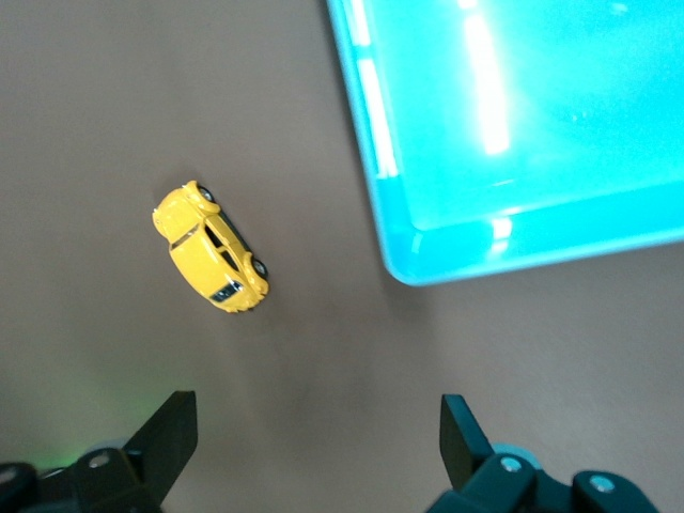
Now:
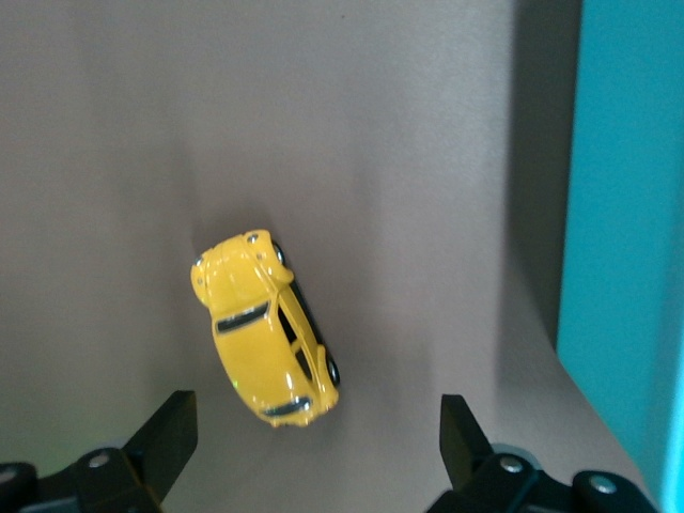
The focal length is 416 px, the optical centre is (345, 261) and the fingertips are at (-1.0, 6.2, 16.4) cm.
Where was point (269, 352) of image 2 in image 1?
[202, 255]
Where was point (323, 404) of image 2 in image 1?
[254, 289]
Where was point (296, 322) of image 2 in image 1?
[222, 235]
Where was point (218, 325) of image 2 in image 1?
[172, 245]
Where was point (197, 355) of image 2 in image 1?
[166, 271]
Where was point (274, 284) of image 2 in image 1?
[201, 212]
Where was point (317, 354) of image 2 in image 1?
[244, 256]
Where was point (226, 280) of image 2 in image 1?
[172, 216]
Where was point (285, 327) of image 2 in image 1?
[212, 238]
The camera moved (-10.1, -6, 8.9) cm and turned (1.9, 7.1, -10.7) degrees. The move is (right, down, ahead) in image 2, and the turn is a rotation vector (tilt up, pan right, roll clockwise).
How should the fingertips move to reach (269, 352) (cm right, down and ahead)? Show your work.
Same point in image 1: (202, 255)
Lens distortion: small
Corrected for the turn = (202, 255) rotated by (-1.9, -7.1, 10.7) degrees = (145, 236)
Shift in x = 145 - 269 = -124 px
Pixels from centre = 145 - 345 = -200 px
Depth = (focal length × move right - pixels from centre × move ahead) / shift = (416 × (-10.1) - (-200) × 8.9) / (-124) = (-4201.6 - (-1780)) / (-124) = -2421.6 / (-124) = 19.5 cm
Right of the camera = (x - centre x) × depth / focal length = (269 - 345) × 19.5 / 416 = -3.6 cm
Down from the camera = (y - centre y) × depth / focal length = (352 - 261) × 19.5 / 416 = 4.3 cm
Offset = (right, down, depth) - fingertips = (-3.6, 4.3, 19.5) - (-1.0, 6.2, 16.4) = (-2.6, -1.9, 3.1) cm
Would closing now pinch that exact spot? no
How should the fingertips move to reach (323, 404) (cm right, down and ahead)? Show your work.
Same point in image 1: (254, 289)
Lens distortion: small
Corrected for the turn = (254, 289) rotated by (-1.9, -7.1, 10.7) degrees = (193, 281)
Shift in x = 193 - 323 = -130 px
Pixels from centre = 193 - 345 = -152 px
Depth = (focal length × move right - pixels from centre × move ahead) / shift = (416 × (-10.1) - (-152) × 8.9) / (-130) = (-4201.6 - (-1352.8)) / (-130) = -2848.8 / (-130) = 21.9 cm
Right of the camera = (x - centre x) × depth / focal length = (323 - 345) × 21.9 / 416 = -1.2 cm
Down from the camera = (y - centre y) × depth / focal length = (404 - 261) × 21.9 / 416 = 7.5 cm
Offset = (right, down, depth) - fingertips = (-1.2, 7.5, 21.9) - (-1.0, 6.2, 16.4) = (-0.2, 1.3, 5.5) cm
Would closing now pinch that exact spot? no
